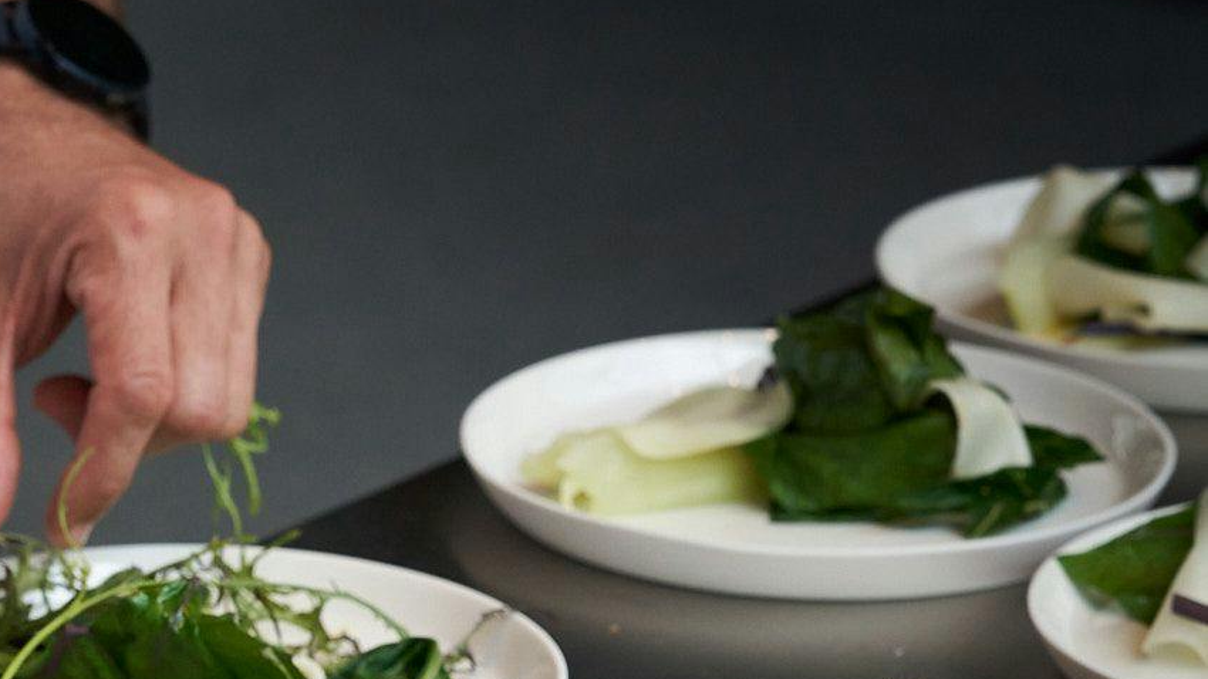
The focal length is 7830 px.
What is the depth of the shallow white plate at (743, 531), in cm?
256.3
